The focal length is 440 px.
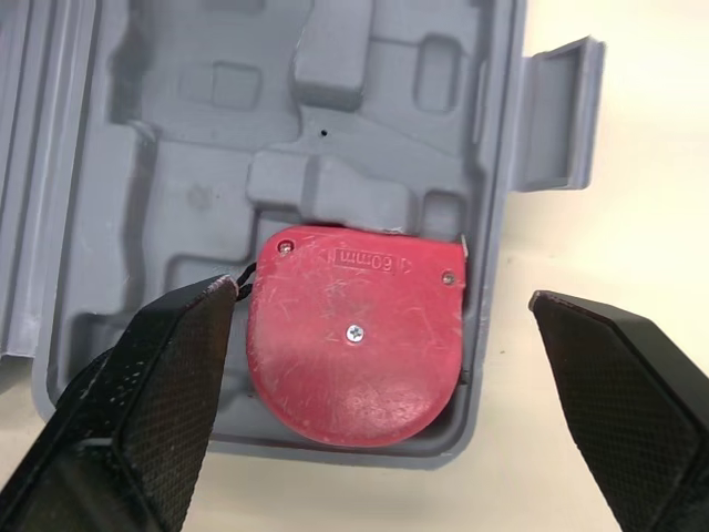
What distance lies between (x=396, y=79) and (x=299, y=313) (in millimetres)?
76

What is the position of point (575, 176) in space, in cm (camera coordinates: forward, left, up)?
(10.7, -5.5, 2.3)

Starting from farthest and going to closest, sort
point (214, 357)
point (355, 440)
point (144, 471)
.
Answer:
point (355, 440), point (214, 357), point (144, 471)

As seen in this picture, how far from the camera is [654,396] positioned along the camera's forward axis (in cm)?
6.2

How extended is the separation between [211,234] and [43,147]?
4.6 centimetres

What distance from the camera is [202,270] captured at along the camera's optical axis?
0.13 meters

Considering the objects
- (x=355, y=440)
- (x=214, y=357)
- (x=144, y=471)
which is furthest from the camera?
(x=355, y=440)

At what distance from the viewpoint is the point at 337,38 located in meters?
0.12

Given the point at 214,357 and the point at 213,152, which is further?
the point at 213,152

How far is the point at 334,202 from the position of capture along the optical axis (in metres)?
0.12

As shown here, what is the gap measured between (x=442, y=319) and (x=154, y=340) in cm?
7.4

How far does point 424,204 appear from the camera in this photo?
0.433 ft

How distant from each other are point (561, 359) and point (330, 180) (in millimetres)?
72

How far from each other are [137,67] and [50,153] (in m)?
0.04

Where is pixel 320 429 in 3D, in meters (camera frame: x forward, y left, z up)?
(0.108, 0.008, -0.039)

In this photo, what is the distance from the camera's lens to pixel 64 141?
111 mm

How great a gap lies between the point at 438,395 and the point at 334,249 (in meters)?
0.05

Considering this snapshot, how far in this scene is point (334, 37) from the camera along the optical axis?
0.12m

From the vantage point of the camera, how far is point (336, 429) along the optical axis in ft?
0.35

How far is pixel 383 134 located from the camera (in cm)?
13.0

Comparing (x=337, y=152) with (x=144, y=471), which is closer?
(x=144, y=471)

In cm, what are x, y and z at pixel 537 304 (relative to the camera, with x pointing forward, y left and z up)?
(9.8, -4.2, -0.8)

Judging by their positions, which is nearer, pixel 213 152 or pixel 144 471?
pixel 144 471
